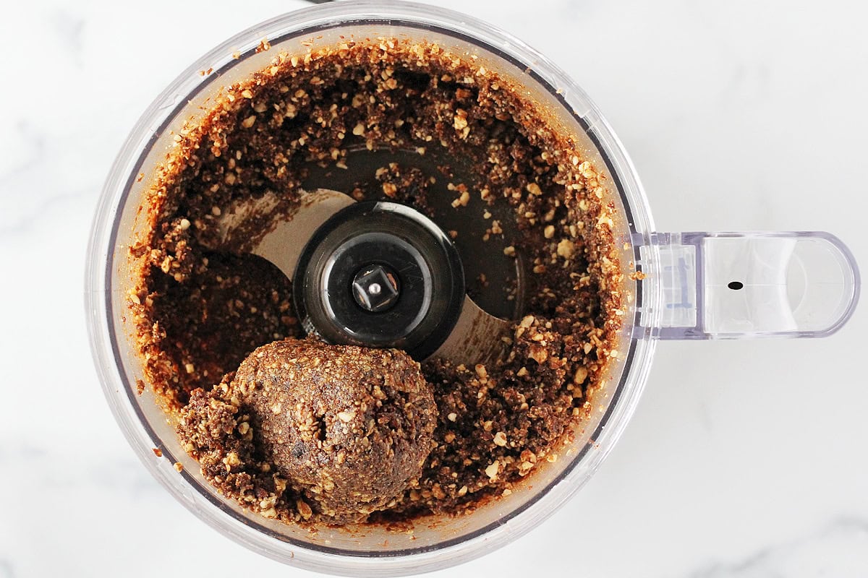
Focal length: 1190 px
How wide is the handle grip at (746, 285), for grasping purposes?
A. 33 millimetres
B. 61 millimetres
A.
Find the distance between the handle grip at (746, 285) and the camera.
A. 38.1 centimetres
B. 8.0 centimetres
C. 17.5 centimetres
A.
